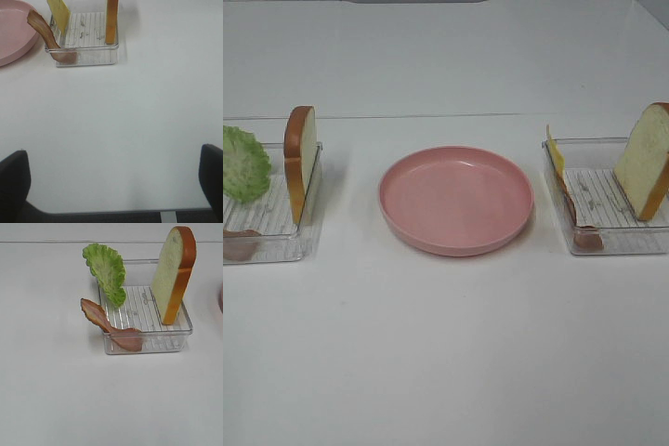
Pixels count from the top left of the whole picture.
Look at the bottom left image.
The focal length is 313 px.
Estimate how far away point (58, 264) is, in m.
0.64
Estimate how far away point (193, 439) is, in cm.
39.8
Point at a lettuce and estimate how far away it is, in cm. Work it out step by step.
Position in the image: (106, 273)
Edges: (93, 243), (125, 295)
Span in pixels = sqrt((125 - 93)^2 + (295 - 243)^2) = 61 px
True span: about 10.3 cm
Depth = focal length * true span / span in pixels = 313 * 10.3 / 61 = 52.9 cm
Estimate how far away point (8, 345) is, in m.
0.49
